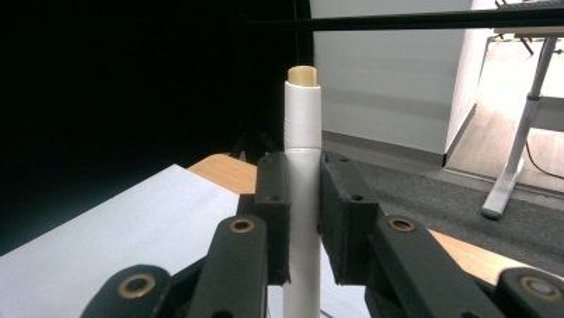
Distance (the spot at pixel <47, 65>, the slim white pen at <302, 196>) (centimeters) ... 95.3
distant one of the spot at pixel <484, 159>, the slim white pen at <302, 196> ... spot at pixel <484, 159>
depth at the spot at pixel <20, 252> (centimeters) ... 40.3
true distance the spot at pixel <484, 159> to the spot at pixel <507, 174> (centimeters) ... 18.8
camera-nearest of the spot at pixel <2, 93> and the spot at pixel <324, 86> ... spot at pixel <2, 93>
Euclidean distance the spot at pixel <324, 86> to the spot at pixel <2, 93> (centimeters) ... 141.9
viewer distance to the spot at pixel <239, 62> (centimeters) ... 131.1
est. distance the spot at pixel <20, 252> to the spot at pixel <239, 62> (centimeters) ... 107.3
